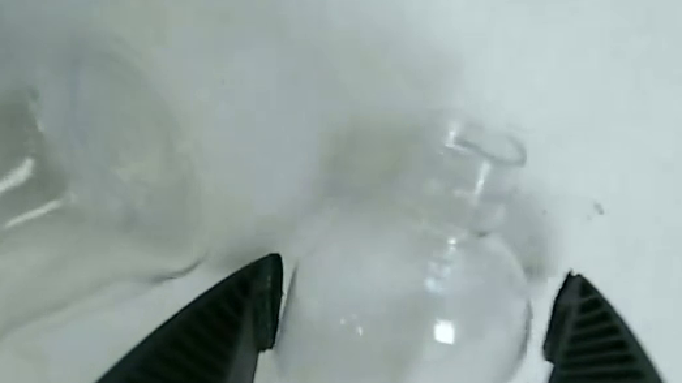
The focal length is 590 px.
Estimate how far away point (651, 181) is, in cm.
11.8
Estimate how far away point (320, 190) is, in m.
0.12
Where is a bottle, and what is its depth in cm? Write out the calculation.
Location: (403, 326)
Endpoints: (286, 306), (515, 367)
Apparent size = √((515 − 286)² + (367 − 306)²) = 237 px
Physical size ≈ 5.3 cm
Distance = focal length × physical size ÷ apparent size = 590 × 5.3 ÷ 237 = 13.2 cm
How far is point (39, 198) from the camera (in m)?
0.12
